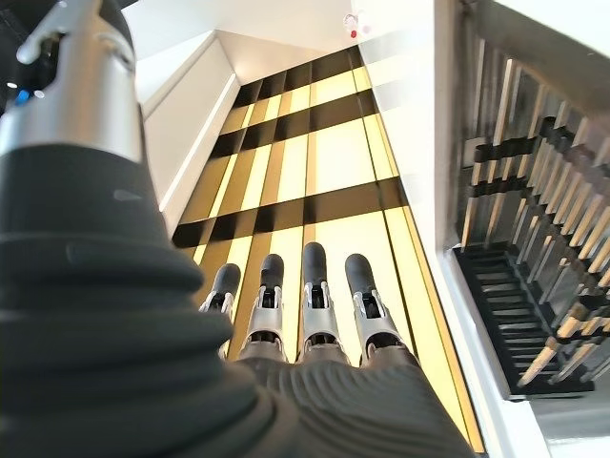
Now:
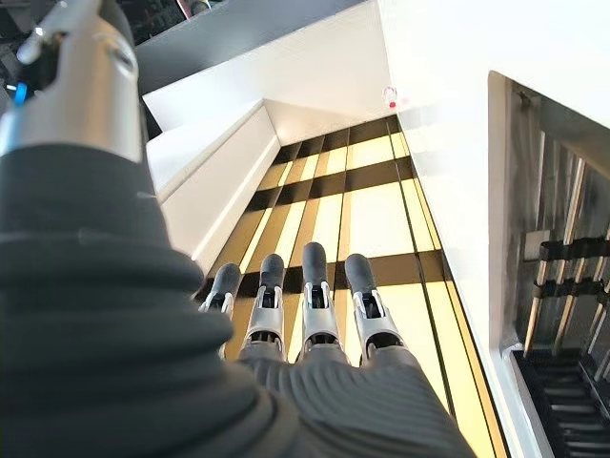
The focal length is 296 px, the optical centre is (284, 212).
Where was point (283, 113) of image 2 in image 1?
[239, 47]
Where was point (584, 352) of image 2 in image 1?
[510, 243]
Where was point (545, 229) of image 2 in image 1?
[482, 136]
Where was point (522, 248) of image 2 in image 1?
[462, 155]
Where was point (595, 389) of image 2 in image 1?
[517, 271]
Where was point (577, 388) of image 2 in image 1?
[503, 271]
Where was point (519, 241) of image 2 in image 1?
[460, 149]
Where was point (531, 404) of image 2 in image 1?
[466, 287]
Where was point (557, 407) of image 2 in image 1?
[487, 287]
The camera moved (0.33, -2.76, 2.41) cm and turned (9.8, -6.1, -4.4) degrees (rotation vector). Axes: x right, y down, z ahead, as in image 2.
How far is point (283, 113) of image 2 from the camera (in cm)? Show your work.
In image 1: (239, 47)
Lens distortion: small
With the camera's turn undone = (239, 47) rotated by (-9.8, 6.1, 4.4) degrees = (283, 108)
Shift in y = 108 - 113 = -5 px, too small to triangulate
Depth by eye ≈ 202.2 cm
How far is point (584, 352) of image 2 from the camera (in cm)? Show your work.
In image 1: (510, 243)
Lens distortion: too large to triangulate
Depth by eye ≈ 38.4 cm
